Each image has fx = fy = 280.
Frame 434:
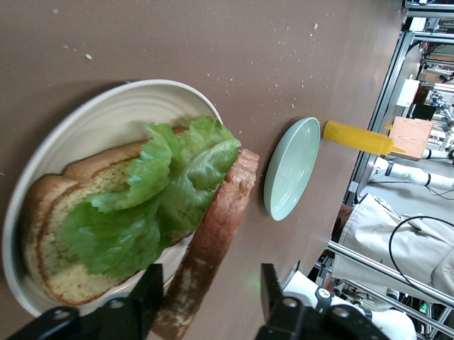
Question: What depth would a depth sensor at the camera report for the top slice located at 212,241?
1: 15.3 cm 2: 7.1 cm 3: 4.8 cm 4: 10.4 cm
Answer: 1

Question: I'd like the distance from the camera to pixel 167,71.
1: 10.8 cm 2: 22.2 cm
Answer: 2

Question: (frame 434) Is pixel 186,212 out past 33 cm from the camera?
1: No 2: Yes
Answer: 1

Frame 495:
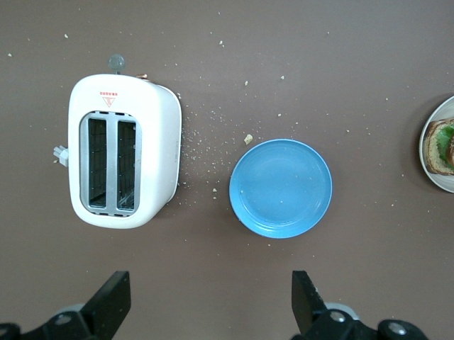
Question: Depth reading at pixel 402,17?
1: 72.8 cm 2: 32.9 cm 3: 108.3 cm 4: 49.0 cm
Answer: 4

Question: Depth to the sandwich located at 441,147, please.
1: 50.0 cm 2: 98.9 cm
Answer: 1

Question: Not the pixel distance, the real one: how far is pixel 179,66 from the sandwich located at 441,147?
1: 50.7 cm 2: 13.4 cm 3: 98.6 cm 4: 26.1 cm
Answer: 1

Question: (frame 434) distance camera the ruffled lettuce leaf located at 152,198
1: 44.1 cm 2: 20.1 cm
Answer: 2

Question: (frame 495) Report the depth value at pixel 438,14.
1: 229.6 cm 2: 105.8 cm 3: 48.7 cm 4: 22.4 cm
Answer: 3

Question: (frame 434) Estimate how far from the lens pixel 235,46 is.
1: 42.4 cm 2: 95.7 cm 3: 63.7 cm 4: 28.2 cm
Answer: 4

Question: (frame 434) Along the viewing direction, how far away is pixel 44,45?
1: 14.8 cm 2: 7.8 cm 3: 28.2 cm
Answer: 1

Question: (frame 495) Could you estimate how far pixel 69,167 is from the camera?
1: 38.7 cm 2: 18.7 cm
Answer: 1

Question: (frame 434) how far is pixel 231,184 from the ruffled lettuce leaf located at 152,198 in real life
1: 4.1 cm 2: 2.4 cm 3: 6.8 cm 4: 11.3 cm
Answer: 3

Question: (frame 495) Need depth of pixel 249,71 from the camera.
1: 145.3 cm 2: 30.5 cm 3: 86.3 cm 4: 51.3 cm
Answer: 4

